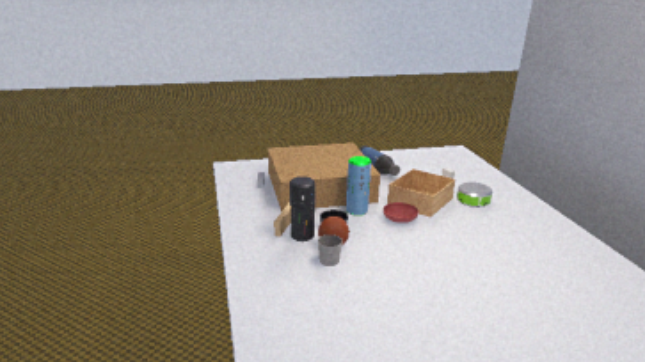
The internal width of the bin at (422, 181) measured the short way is 11.4 centimetres.
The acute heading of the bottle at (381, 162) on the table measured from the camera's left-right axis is 57 deg.
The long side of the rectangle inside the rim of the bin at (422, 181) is 12.8 centimetres.
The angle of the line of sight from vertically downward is 67 deg.
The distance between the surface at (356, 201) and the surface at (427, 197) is 16.7 centimetres.
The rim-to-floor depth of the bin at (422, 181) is 5.3 centimetres.
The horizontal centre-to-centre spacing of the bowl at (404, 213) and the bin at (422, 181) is 11.9 centimetres.
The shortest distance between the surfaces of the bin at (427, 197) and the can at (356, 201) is 6.1 centimetres.
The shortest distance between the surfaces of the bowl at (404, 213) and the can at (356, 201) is 3.8 centimetres.
